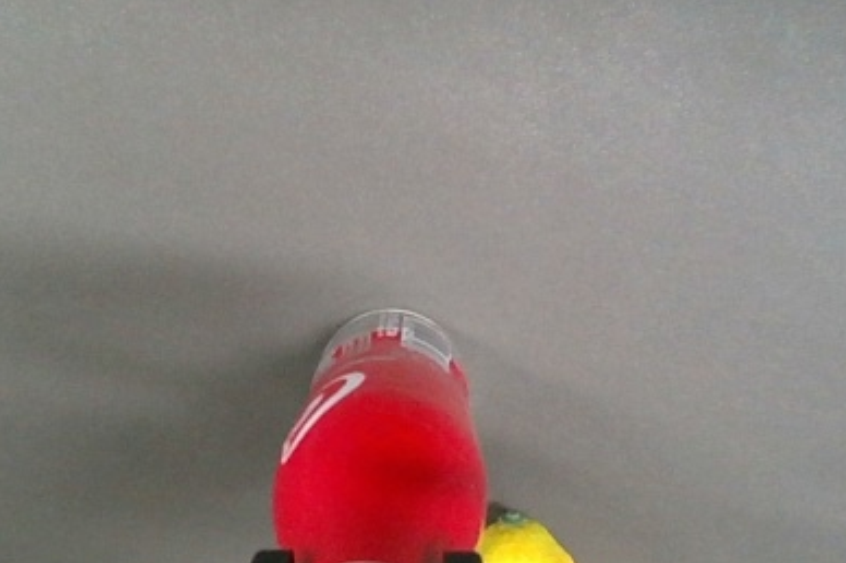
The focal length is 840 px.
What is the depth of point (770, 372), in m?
0.295
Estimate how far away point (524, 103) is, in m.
0.275
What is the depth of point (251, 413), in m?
0.296
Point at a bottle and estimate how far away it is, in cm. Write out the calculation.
Pixel: (382, 474)
Edges: (282, 546), (472, 546)
Size in pixels = 472 - 282 = 190 px
True size ≈ 3.9 cm
Depth = focal length × true size / size in pixels = 840 × 3.9 / 190 = 17.2 cm
